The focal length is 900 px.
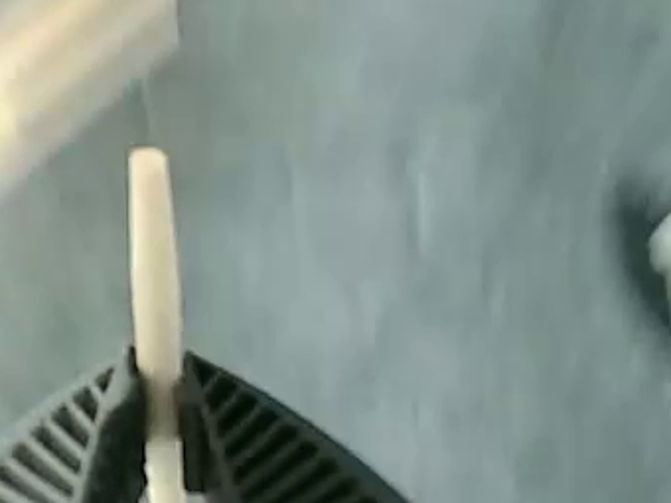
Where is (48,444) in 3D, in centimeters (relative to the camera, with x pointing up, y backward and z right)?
(-2.4, -10.6, -3.5)

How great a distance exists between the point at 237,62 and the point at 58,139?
5.5cm

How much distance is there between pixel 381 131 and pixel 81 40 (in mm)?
89

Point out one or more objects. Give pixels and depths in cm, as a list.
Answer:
- held chopstick (149, 247): 12.2 cm

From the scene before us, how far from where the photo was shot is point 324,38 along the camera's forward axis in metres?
0.258

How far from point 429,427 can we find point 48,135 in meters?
0.138

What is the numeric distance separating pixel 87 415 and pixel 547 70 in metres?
0.198

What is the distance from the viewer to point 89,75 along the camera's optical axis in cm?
24.6

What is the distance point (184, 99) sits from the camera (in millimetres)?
251

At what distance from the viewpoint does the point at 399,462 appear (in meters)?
0.264

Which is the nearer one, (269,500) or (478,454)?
(269,500)

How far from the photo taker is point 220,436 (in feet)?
0.365

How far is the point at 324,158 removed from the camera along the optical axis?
0.259m

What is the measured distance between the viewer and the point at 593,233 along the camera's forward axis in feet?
0.902

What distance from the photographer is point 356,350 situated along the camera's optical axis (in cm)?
26.1

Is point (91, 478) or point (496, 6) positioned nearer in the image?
point (91, 478)

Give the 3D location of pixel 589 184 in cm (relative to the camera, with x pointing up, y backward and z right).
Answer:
(2.0, -27.5, 7.4)
